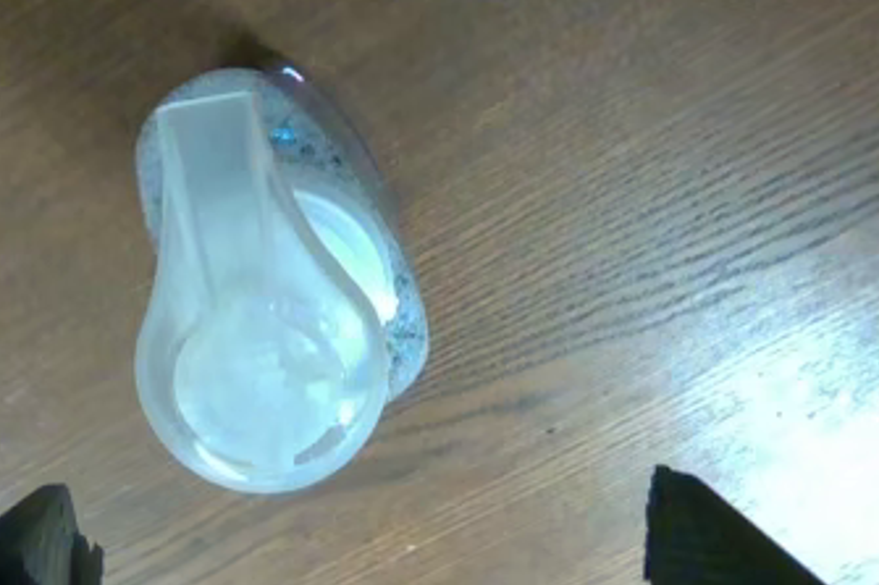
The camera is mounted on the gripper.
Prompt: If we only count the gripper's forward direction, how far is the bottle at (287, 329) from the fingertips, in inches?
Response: The bottle at (287, 329): 1.0 in.

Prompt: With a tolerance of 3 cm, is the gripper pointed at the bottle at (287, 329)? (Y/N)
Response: Y.

